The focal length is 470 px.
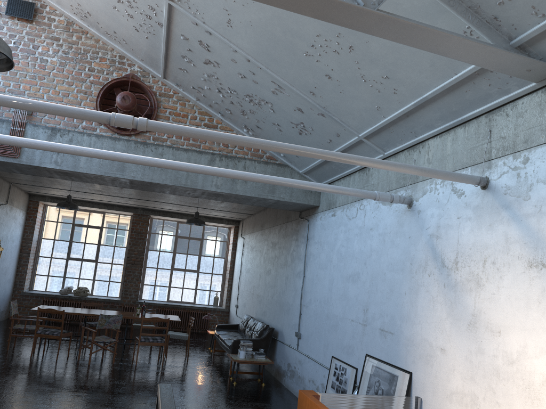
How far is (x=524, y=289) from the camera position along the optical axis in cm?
368

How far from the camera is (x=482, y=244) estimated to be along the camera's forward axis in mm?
4231

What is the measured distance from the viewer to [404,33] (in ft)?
11.0

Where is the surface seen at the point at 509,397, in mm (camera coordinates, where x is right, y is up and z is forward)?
(1845, -1508, 3688)

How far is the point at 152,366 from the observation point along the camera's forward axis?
9.72 meters

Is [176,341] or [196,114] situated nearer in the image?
[196,114]

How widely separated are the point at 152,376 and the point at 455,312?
6344 mm

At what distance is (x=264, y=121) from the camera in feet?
24.5

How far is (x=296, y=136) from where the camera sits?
729cm

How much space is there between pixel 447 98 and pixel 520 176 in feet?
3.60

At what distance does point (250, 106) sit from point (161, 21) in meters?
1.75

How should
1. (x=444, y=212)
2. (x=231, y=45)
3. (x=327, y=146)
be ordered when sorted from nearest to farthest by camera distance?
1. (x=444, y=212)
2. (x=231, y=45)
3. (x=327, y=146)

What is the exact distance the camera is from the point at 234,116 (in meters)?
7.96

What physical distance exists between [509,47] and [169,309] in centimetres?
1406

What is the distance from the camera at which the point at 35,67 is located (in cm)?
778

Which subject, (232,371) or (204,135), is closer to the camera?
(204,135)

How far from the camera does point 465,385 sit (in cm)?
420

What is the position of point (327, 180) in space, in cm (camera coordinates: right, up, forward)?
(95, 42, 822)

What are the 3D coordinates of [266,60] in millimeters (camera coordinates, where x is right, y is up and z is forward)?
(-81, 1756, 5778)

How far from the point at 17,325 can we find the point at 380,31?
1016cm

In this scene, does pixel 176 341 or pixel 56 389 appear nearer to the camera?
pixel 56 389

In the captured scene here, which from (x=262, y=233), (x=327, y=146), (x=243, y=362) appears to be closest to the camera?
(x=327, y=146)

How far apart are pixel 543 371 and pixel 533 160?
5.29ft
